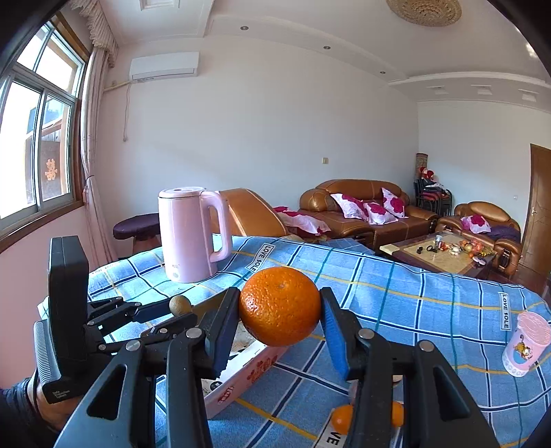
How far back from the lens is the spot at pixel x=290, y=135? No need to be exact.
about 95 in
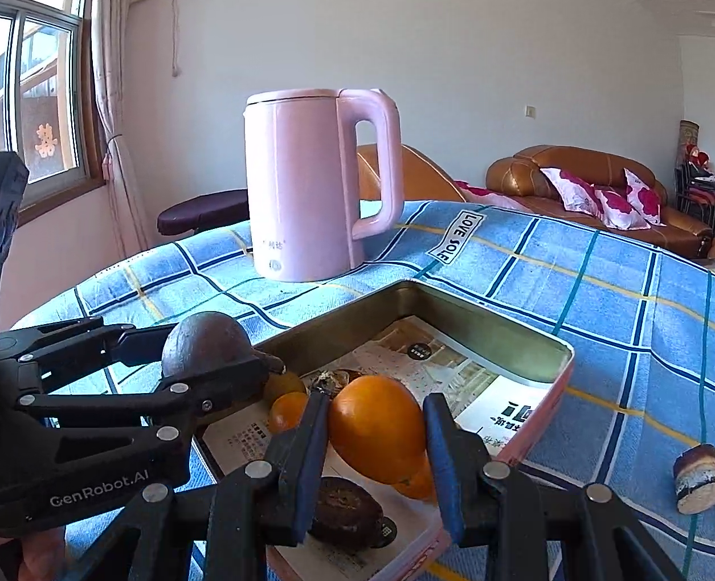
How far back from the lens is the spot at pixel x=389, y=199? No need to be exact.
about 14 in
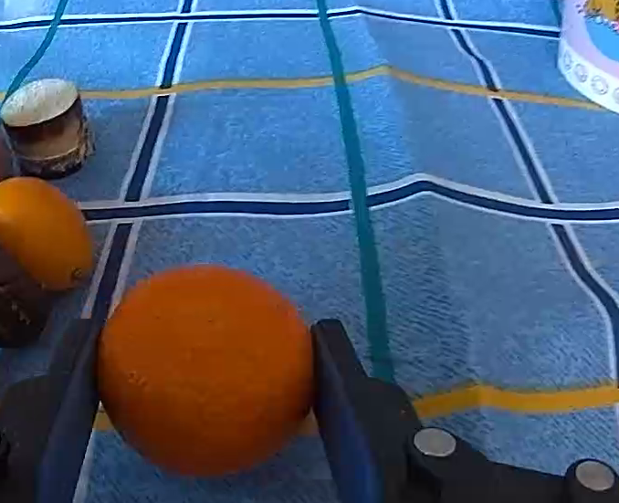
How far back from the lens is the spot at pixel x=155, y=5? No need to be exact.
about 12 in
